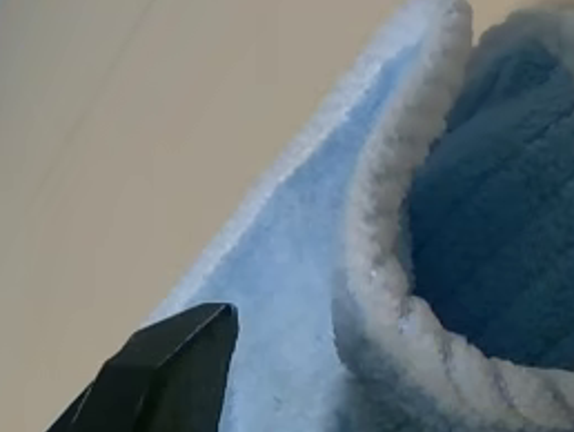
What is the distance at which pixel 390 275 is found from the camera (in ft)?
0.416

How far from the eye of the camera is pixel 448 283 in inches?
5.98

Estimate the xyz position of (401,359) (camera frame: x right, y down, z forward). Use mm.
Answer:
(16, 21, 123)

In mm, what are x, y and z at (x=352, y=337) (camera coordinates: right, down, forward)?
(10, 18, 130)

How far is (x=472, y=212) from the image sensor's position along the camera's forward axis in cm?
15.2

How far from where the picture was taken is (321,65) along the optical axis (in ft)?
0.829

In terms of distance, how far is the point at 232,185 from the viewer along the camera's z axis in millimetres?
283

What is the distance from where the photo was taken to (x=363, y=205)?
133mm

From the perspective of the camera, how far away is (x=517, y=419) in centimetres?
11.7

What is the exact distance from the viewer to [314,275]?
0.196m

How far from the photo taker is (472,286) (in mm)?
149
